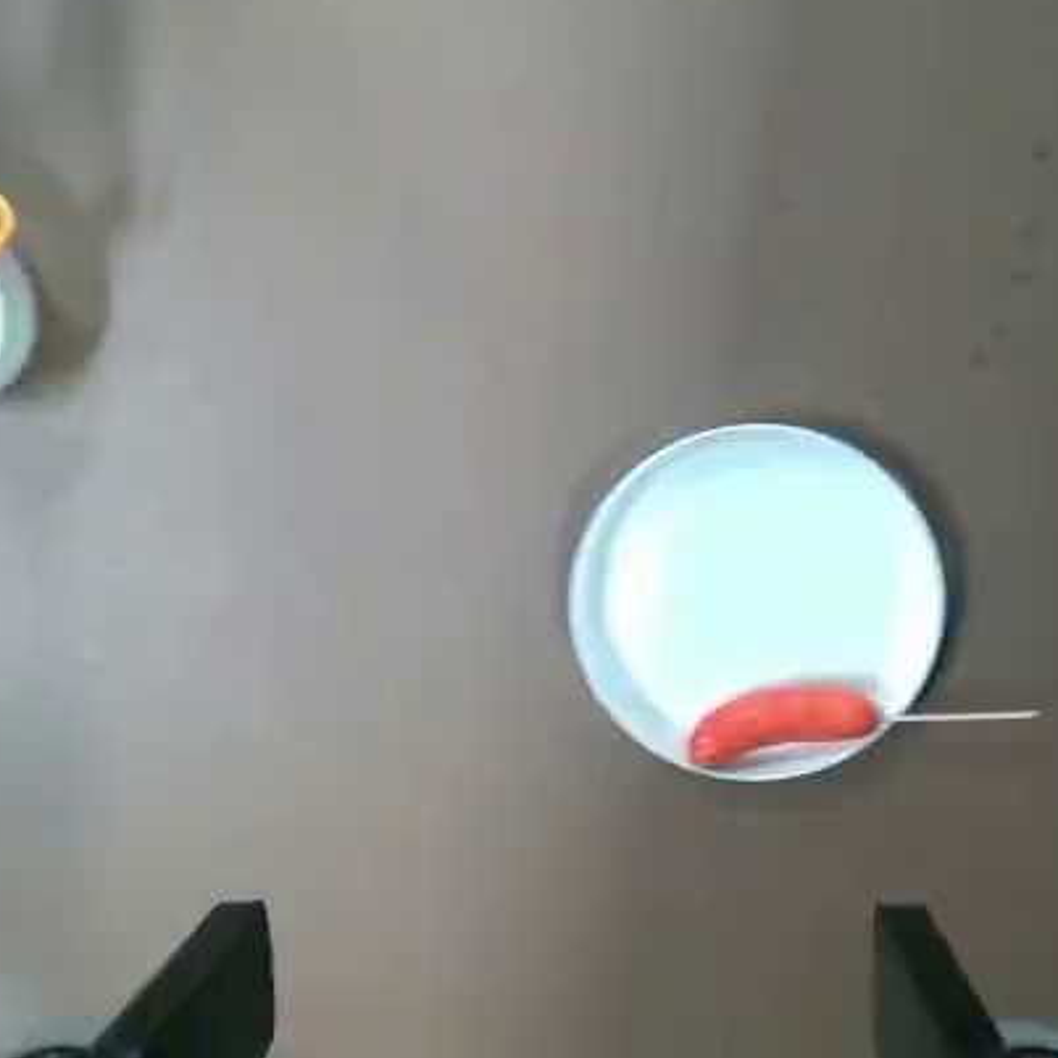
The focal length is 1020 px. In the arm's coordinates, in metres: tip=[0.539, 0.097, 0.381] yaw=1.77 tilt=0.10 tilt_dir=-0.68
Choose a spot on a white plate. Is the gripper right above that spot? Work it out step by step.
White plate: at (756, 559)
Going straight down, the gripper lands at: (677, 533)
Error right in the picture ≈ 0.040 m
Error up in the picture ≈ -0.013 m
Picture right, in the arm's axes = (cos(yaw), sin(yaw)) = (cos(1.77), sin(1.77)) = (-0.198, 0.980)
Picture up, in the arm's axes = (-sin(yaw), cos(yaw)) = (-0.980, -0.198)
Move = error right · picture right + error up · picture up = 0.040 · (-0.198, 0.980) + (-0.013) · (-0.980, -0.198) = (0.005, 0.042) m
Goal = tip + move = (0.539, 0.097) + (0.005, 0.042) = (0.544, 0.139) m
Distance to move = √(0.005² + 0.042²) = 0.042 m
Lined up (within 0.02 m)? 0.042 ≥ 0.02, so no
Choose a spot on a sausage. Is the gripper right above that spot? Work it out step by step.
Sausage: at (793, 711)
Going straight down, the gripper lands at: (677, 533)
Error right in the picture ≈ 0.059 m
Error up in the picture ≈ -0.086 m
Picture right, in the arm's axes = (cos(yaw), sin(yaw)) = (cos(1.77), sin(1.77)) = (-0.198, 0.980)
Picture up, in the arm's axes = (-sin(yaw), cos(yaw)) = (-0.980, -0.198)
Move = error right · picture right + error up · picture up = 0.059 · (-0.198, 0.980) + (-0.086) · (-0.980, -0.198) = (0.073, 0.075) m
Goal = tip + move = (0.539, 0.097) + (0.073, 0.075) = (0.612, 0.172) m
Distance to move = √(0.073² + 0.075²) = 0.105 m
Lined up (within 0.02 m)? 0.105 ≥ 0.02, so no
